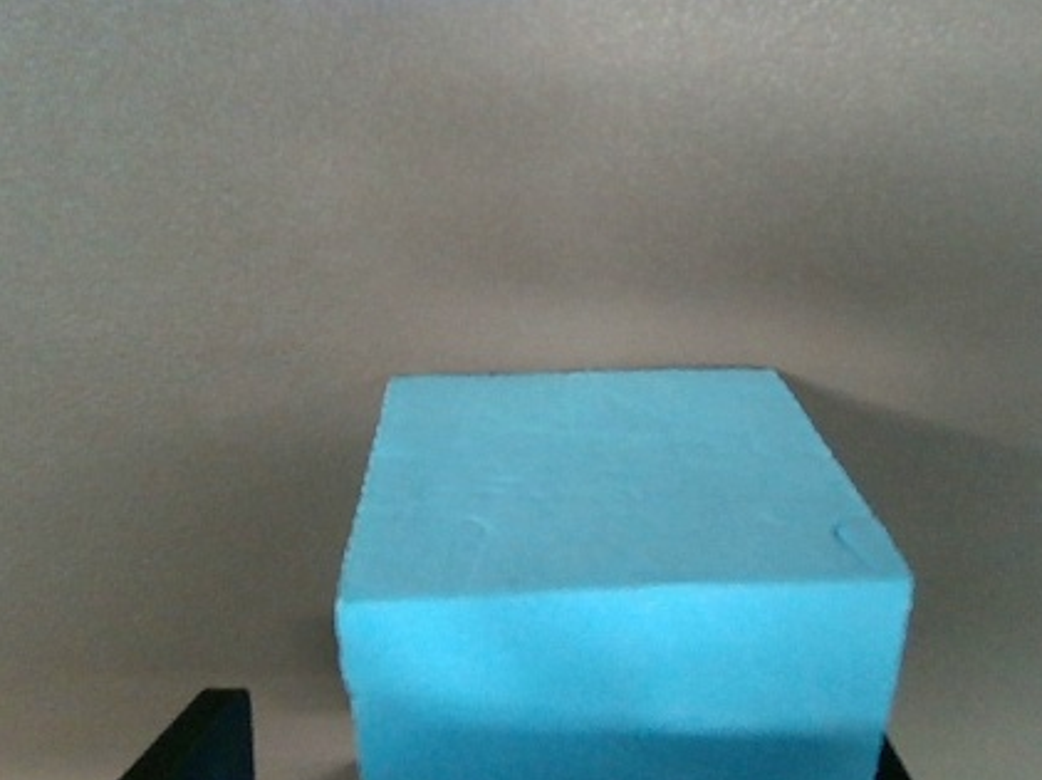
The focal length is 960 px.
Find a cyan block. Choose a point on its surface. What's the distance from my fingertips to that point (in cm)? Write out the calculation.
Where the fingertips would meet: at (536, 747), depth ≈ 16.4 cm
Cyan block: at (615, 650), depth ≈ 10.4 cm
Ahead = object depth - fingertip depth = 10.4 - 16.4 = -6.0 cm
Right of the fingertips ≈ 1.2 cm
Down from the fingertips ≈ -3.4 cm
Distance = √(ahead² + right² + down²) = √((-6.0)² + 1.2² + (-3.4)²) = 7.0 cm
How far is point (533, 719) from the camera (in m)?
0.106
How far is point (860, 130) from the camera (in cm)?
13.8
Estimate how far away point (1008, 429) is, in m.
0.160
